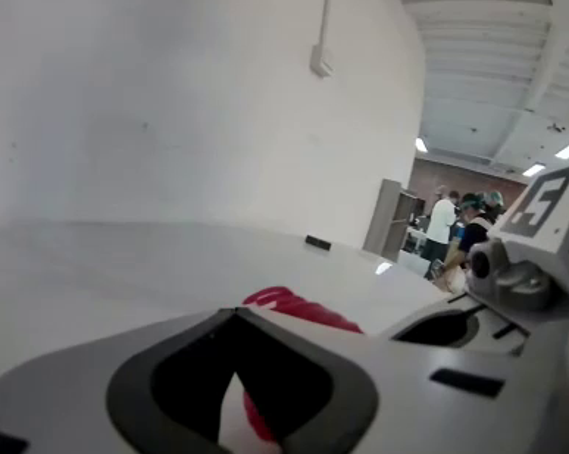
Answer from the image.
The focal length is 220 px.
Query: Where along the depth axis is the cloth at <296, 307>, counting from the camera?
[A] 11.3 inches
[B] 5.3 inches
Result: B
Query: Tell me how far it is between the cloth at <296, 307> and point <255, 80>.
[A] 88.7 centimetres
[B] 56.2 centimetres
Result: B
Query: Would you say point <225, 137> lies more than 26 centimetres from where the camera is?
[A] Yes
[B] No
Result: A
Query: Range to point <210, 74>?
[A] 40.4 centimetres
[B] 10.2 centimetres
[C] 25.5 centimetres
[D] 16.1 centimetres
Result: A
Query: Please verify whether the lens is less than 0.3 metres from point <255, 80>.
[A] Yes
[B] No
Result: B
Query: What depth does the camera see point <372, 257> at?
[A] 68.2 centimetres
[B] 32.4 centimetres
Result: A
